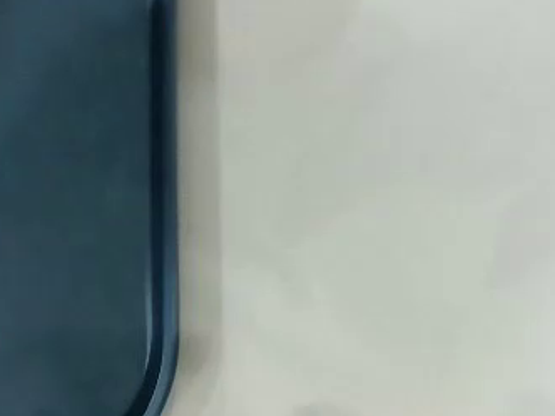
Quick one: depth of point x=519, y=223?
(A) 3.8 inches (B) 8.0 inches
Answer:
B
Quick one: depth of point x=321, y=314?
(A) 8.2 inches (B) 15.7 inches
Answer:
A
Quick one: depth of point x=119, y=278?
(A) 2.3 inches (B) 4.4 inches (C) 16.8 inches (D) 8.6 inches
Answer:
D
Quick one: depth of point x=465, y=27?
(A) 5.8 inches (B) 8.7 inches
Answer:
B
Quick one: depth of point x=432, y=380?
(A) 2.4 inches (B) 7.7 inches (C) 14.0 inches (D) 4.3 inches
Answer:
B
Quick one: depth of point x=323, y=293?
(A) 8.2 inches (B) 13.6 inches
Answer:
A
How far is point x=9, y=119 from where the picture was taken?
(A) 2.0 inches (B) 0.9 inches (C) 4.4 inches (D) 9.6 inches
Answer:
D
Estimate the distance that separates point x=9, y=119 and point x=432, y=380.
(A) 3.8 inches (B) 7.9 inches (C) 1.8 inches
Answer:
B
